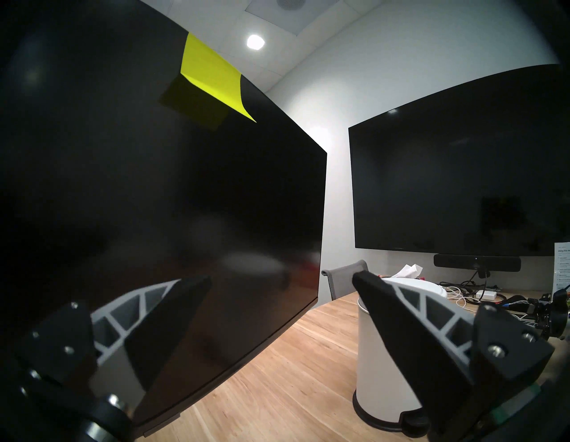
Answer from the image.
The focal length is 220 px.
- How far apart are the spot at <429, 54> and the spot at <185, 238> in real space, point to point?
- 1.897 m
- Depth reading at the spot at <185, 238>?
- 0.187 m
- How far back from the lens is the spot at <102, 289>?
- 0.126 m
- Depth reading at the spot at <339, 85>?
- 1.898 m
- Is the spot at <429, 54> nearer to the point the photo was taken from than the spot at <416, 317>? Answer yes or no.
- No
